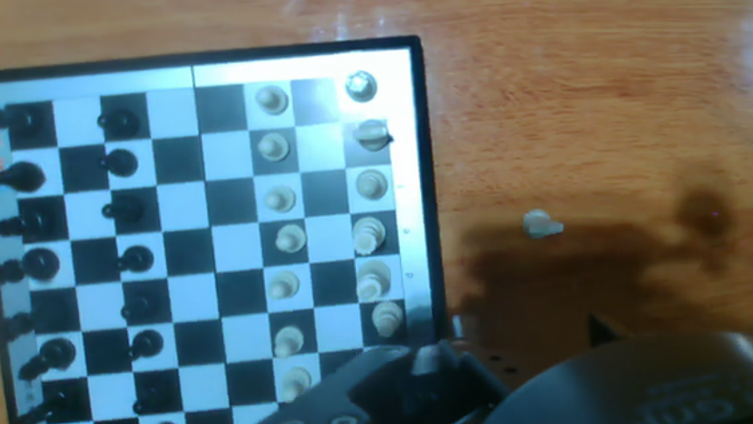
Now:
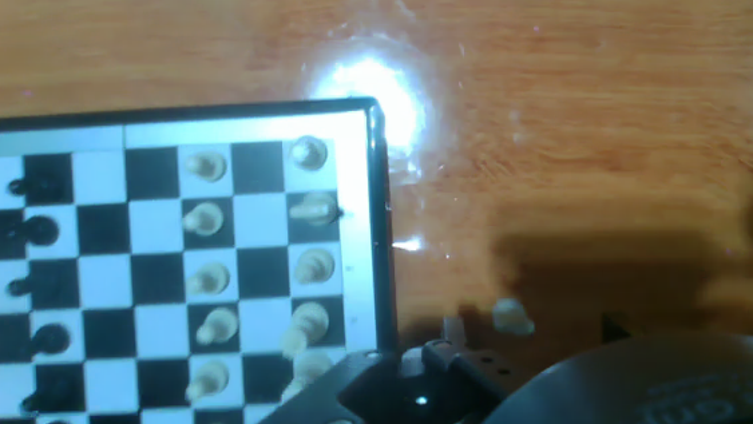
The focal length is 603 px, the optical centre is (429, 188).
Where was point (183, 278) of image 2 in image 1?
[255, 200]
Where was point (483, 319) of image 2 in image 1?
[514, 229]
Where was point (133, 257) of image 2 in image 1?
[207, 183]
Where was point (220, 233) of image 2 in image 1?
[286, 159]
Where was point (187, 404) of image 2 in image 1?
[263, 311]
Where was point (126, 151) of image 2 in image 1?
[196, 90]
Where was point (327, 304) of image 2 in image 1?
[382, 217]
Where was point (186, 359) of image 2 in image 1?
[261, 274]
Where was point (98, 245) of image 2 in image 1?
[174, 174]
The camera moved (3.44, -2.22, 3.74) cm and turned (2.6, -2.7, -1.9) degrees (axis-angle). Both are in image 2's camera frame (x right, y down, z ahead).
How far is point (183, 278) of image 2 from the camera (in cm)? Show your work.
In image 1: (255, 200)
Lens distortion: small
Corrected for the turn = (255, 200) rotated by (-2.6, 2.7, 1.9) degrees = (284, 222)
Disparity in x = 284 − 183 = 101 px
Pixels from centre = 284 − 429 = -145 px
Depth = (focal length × move right − pixels from centre × move ahead) / disparity = (603 × 3.44 − (-145) × 3.74) / 101 = (2074.32 − (-542.3)) / 101 = 2616.62 / 101 = 25.9 cm
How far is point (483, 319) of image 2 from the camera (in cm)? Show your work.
In image 1: (514, 229)
Lens distortion: small
Corrected for the turn = (514, 229) rotated by (-2.6, 2.7, 1.9) degrees = (542, 260)
Disparity in x = 542 − 483 = 59 px
Pixels from centre = 542 − 429 = 113 px
Depth = (focal length × move right − pixels from centre × move ahead) / disparity = (603 × 3.44 − 113 × 3.74) / 59 = (2074.32 − 422.62) / 59 = 1651.7 / 59 = 28.0 cm
